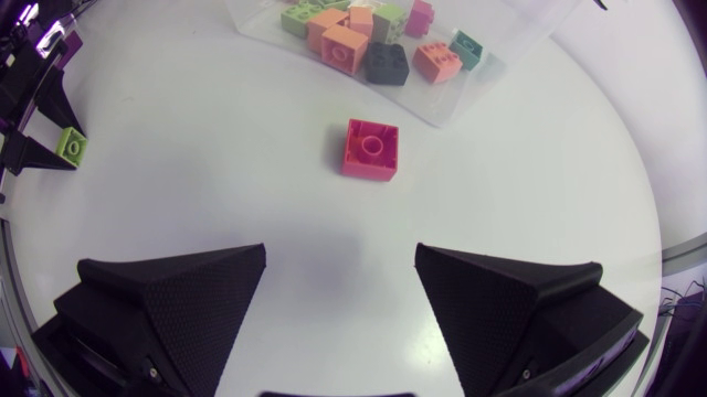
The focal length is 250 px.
Q1. Work out how far the red brick seen at <370, 148> is from the surface at <128, 222>. In centimetres, please. Leave out the unit.
A1. 19.0

Q2. More than 50 cm between the camera and the surface at <190, 12>?
A2. no

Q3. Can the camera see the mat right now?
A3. no

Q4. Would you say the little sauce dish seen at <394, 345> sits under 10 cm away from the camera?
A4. not in view

